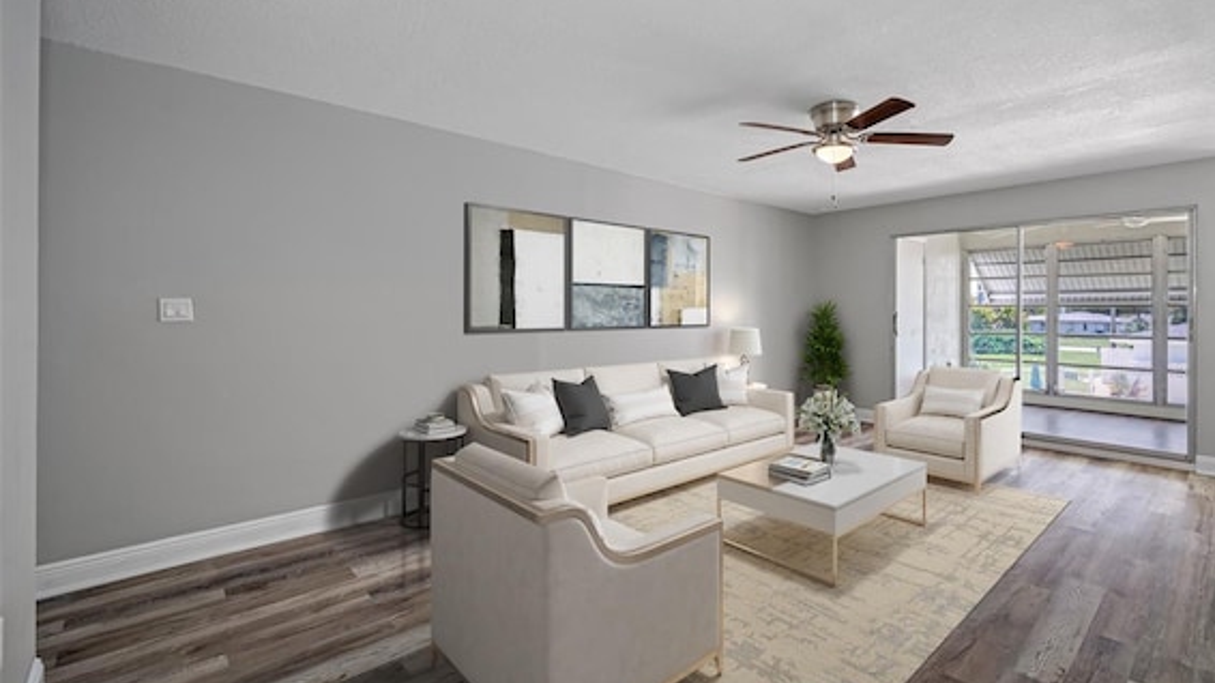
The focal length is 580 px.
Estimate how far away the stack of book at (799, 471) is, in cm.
336.1
